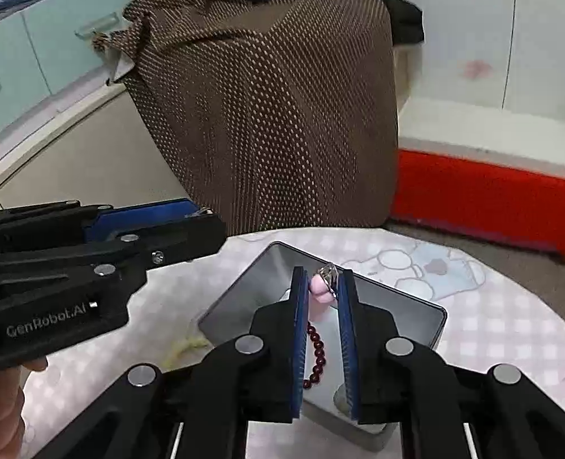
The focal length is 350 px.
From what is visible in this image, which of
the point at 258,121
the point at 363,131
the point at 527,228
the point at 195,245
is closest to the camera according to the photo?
the point at 195,245

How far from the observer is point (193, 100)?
2.376ft

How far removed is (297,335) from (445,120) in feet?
3.747

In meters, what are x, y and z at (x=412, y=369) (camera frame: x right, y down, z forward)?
(0.028, 0.032, 0.069)

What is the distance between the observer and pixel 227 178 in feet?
2.778

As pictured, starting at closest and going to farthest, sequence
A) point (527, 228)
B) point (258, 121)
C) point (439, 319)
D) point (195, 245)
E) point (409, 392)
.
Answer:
point (409, 392) < point (195, 245) < point (439, 319) < point (258, 121) < point (527, 228)

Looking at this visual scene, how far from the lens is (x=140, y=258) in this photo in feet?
0.374

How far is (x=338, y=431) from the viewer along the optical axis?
20.3 cm

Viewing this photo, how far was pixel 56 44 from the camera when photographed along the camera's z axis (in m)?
0.634

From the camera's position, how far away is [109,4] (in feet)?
2.295

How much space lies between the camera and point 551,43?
757mm

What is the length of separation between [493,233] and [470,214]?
0.381ft

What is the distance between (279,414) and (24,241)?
0.447 feet

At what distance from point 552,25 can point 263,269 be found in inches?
46.08

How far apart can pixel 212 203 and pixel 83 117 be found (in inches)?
16.98

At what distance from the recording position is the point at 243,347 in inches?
3.20

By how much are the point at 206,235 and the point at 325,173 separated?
56.3 cm

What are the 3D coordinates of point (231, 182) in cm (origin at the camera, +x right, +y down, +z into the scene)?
(-12.6, -11.3, 83.7)

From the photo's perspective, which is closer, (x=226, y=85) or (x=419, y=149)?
(x=226, y=85)

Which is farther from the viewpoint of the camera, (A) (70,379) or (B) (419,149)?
(B) (419,149)

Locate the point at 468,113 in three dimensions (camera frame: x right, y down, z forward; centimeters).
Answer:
(63.9, -39.4, 103.6)

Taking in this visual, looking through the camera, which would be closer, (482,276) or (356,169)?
(482,276)

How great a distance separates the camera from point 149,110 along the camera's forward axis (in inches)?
32.37
